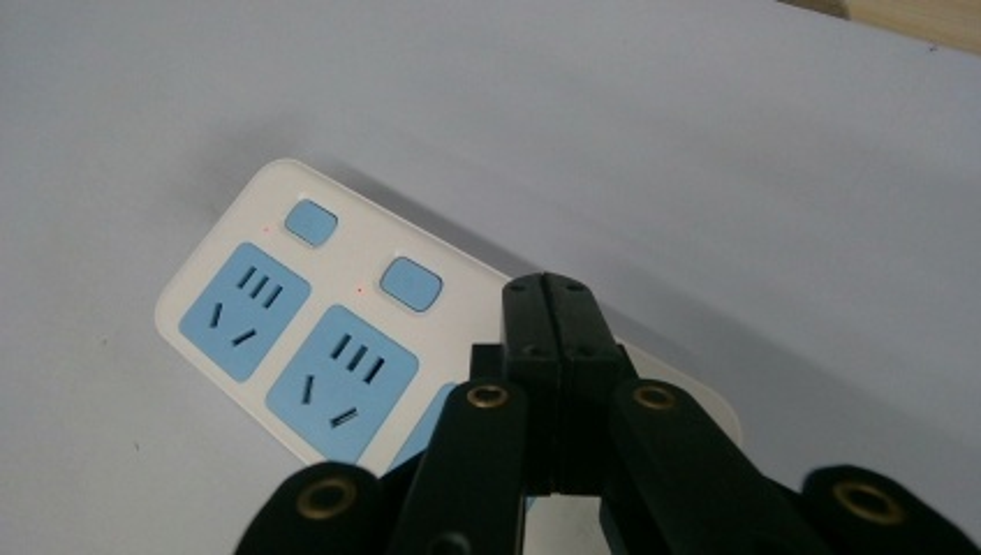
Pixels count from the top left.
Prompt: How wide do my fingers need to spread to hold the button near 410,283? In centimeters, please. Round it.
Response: Approx. 1 centimeter

